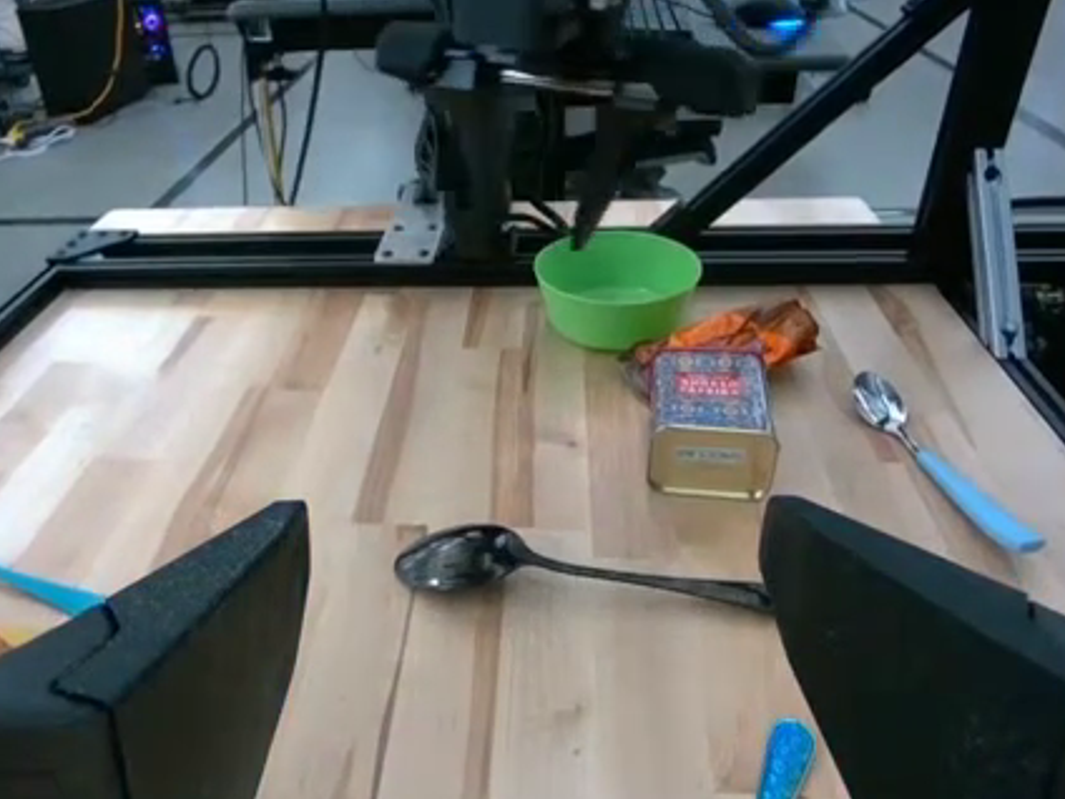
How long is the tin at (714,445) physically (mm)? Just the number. 86
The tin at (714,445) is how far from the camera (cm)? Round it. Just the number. 43
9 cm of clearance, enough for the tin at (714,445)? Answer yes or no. Yes
